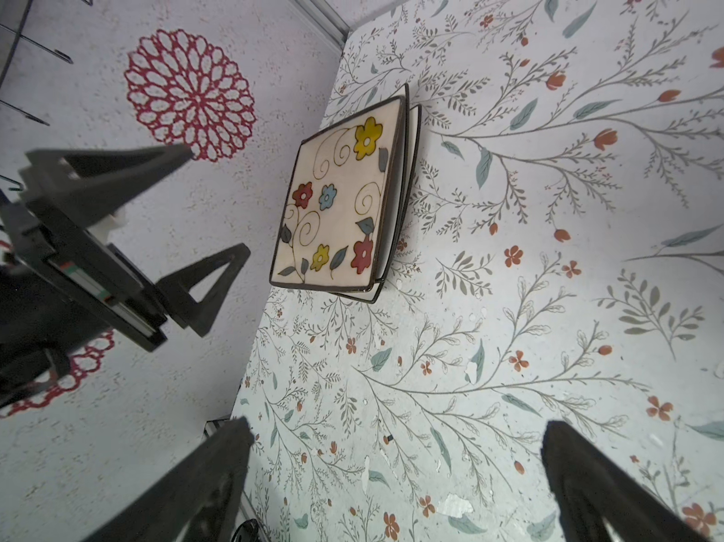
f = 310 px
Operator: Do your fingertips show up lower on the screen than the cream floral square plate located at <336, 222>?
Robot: Yes.
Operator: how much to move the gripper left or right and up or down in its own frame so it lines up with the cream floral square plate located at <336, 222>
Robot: 7.2 centimetres to the left and 3.7 centimetres down.
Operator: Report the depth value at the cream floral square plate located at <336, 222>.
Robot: About 37.7 centimetres.
